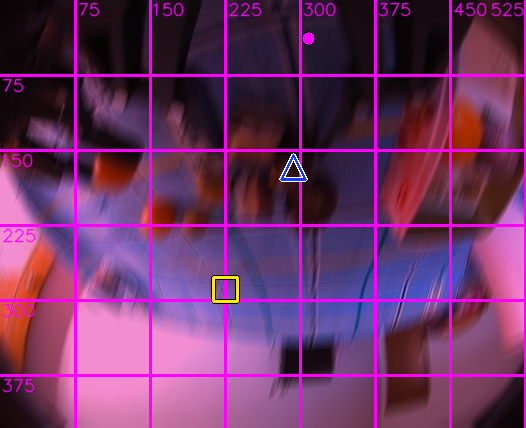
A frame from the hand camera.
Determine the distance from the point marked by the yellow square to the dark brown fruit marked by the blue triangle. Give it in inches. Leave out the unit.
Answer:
10.4
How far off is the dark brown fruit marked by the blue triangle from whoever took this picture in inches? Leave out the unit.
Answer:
4.2
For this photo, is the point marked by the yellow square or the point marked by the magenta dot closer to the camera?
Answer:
point marked by the magenta dot
